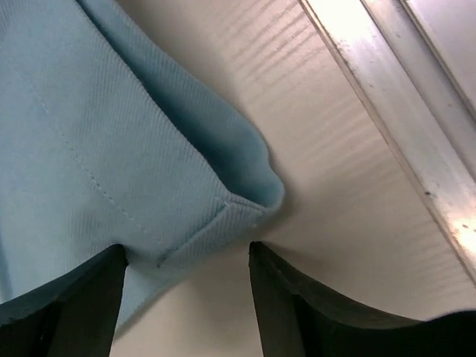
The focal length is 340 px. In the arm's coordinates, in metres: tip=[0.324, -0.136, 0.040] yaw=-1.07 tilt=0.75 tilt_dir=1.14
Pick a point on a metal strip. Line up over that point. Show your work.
Metal strip: pixel (403, 117)
Spot straight below the gripper: (187, 251)
Offset right in the picture ≈ 0.075 m
Offset up in the picture ≈ 0.055 m
Picture right, in the arm's axes = (cos(yaw), sin(yaw)) = (cos(-1.07), sin(-1.07)) = (0.480, -0.877)
Picture up, in the arm's axes = (-sin(yaw), cos(yaw)) = (0.877, 0.480)
Move = offset right · picture right + offset up · picture up = 0.075 · (0.480, -0.877) + 0.055 · (0.877, 0.480) = (0.084, -0.039) m
New position = tip + move = (0.324, -0.136) + (0.084, -0.039) = (0.408, -0.175) m
Length of the move = √(0.084² + (-0.039)²) = 0.093 m
Lined up before moving (within 0.02 m)? 0.093 ≥ 0.02, so no
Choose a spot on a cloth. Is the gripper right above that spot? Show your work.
Cloth: pixel (71, 143)
Spot straight below the gripper: (187, 251)
Offset right in the picture ≈ -0.046 m
Offset up in the picture ≈ 0.046 m
Picture right, in the arm's axes = (cos(yaw), sin(yaw)) = (cos(-1.07), sin(-1.07)) = (0.480, -0.877)
Picture up, in the arm's axes = (-sin(yaw), cos(yaw)) = (0.877, 0.480)
Move = offset right · picture right + offset up · picture up = -0.046 · (0.480, -0.877) + 0.046 · (0.877, 0.480) = (0.018, 0.062) m
New position = tip + move = (0.324, -0.136) + (0.018, 0.062) = (0.342, -0.074) m
Length of the move = √(0.018² + 0.062²) = 0.065 m
Lined up (within 0.02 m)? 0.065 ≥ 0.02, so no
